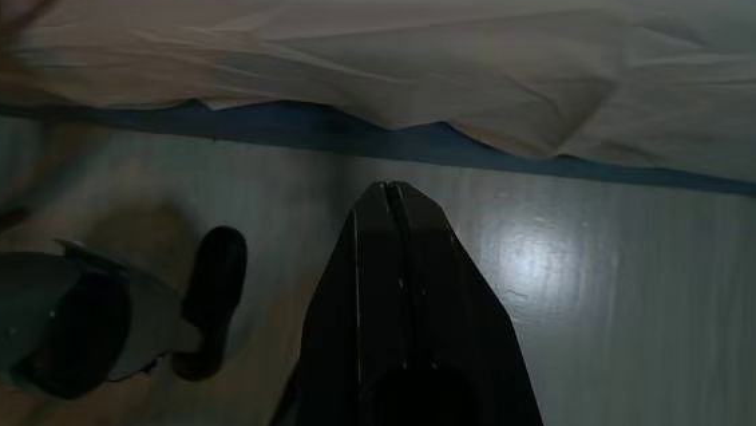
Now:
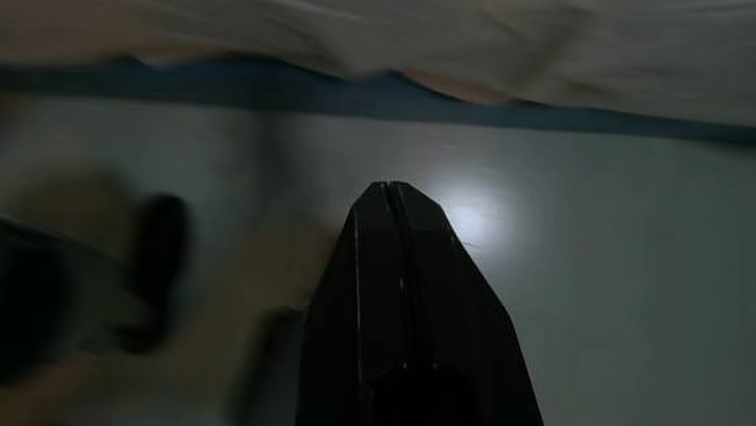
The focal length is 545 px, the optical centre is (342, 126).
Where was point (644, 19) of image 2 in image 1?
[669, 88]
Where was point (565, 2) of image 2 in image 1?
[587, 71]
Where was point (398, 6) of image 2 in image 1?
[429, 71]
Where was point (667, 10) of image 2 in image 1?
[691, 80]
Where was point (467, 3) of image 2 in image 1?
[494, 70]
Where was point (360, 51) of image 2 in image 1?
[399, 108]
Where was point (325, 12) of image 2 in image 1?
[363, 75]
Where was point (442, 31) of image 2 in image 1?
[473, 93]
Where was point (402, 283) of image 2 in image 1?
on the gripper
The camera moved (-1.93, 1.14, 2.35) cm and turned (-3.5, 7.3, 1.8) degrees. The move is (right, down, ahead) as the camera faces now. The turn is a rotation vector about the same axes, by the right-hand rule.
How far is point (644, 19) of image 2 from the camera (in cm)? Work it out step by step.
In image 1: (669, 88)
Lens distortion: small
Without the rotation = (669, 88) rotated by (3.5, -7.3, -1.8) degrees = (581, 49)
Disparity in x = 581 − 644 = -63 px
Pixels from centre = 581 − 342 = 239 px
Depth = (focal length × move right − pixels from centre × move ahead) ÷ disparity = (545 × (-1.93) − 239 × 2.35) ÷ (-63) = (-1051.85 − 561.65) ÷ (-63) = -1613.5 ÷ (-63) = 25.6 cm
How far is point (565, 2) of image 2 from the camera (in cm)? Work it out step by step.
In image 1: (587, 71)
Lens distortion: small
Without the rotation = (587, 71) rotated by (3.5, -7.3, -1.8) degrees = (507, 34)
Disparity in x = 507 − 565 = -58 px
Pixels from centre = 507 − 342 = 165 px
Depth = (focal length × move right − pixels from centre × move ahead) ÷ disparity = (545 × (-1.93) − 165 × 2.35) ÷ (-58) = (-1051.85 − 387.75) ÷ (-58) = -1439.6 ÷ (-58) = 24.8 cm
